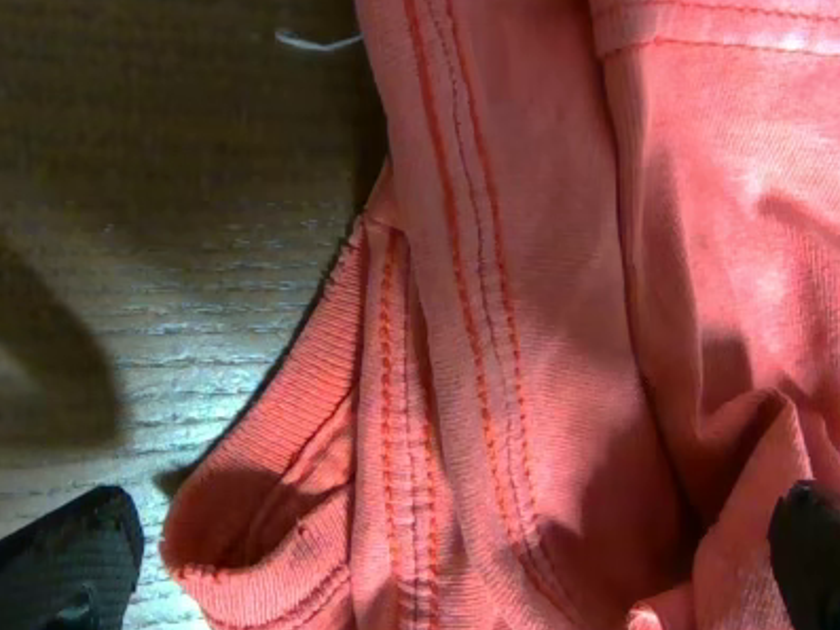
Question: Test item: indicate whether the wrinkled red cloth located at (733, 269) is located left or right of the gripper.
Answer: right

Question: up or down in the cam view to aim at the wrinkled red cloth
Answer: up

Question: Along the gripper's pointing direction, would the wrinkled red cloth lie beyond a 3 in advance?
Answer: no

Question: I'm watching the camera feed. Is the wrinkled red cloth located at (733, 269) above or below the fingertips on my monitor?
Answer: above

